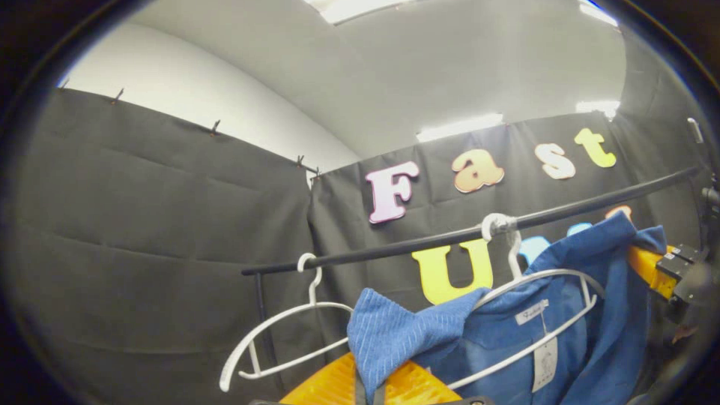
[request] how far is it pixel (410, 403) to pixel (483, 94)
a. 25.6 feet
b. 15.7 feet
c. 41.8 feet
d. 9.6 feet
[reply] d.
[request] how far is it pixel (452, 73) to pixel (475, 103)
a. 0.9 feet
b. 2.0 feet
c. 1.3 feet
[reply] b.
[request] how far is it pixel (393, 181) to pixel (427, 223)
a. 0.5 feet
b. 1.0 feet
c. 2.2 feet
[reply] b.
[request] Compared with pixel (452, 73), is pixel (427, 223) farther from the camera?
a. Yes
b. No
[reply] b.
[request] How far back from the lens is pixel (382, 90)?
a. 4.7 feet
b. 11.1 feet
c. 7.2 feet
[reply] c.
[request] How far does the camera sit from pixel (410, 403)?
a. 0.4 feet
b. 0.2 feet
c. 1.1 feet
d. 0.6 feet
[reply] b.
